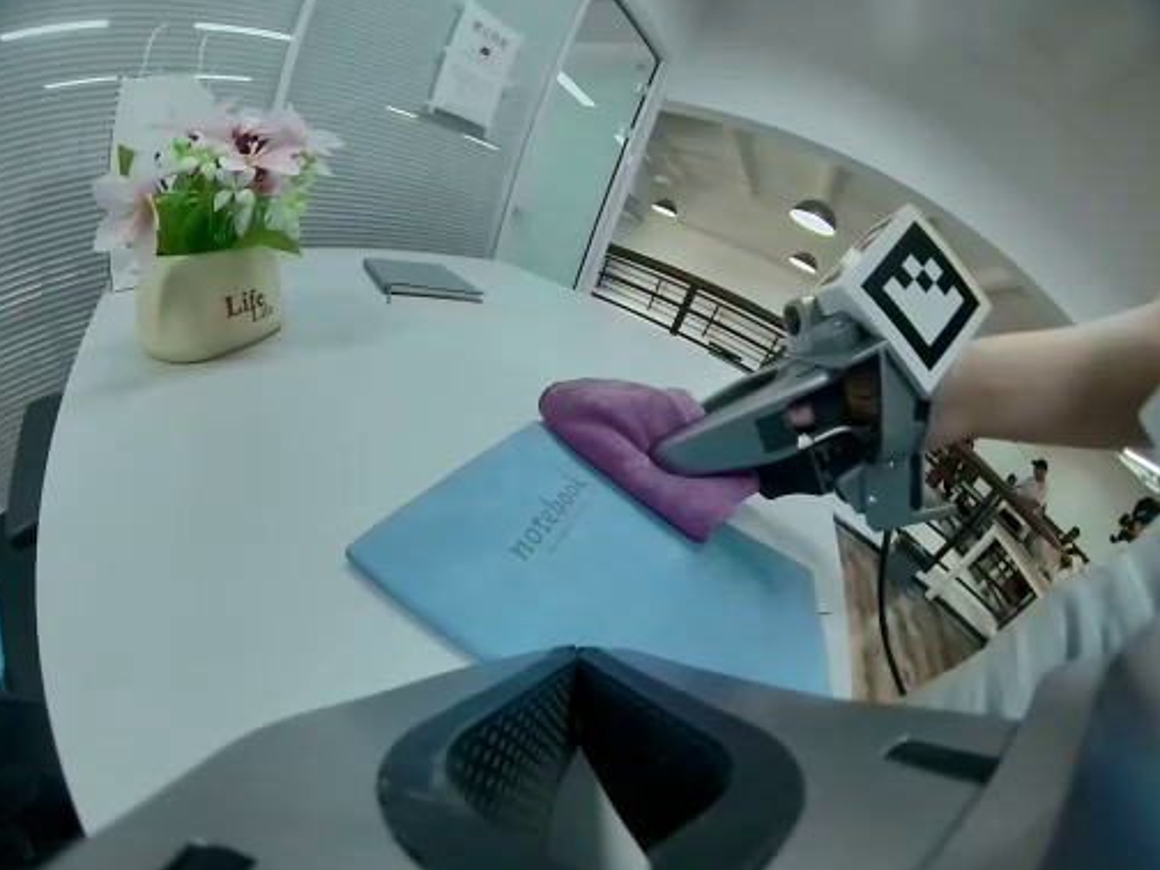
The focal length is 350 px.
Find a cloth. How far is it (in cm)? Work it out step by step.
Pixel: (624, 431)
Endpoints: (614, 484), (687, 392)
Size in the image = sqrt((687 - 614)**2 + (484 - 392)**2) = 117 px
True size ~ 7.3 cm
Depth = focal length * true size / size in the image = 350 * 7.3 / 117 = 21.8 cm
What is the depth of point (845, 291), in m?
0.122
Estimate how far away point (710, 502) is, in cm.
17.9
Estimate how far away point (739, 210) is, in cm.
324.2
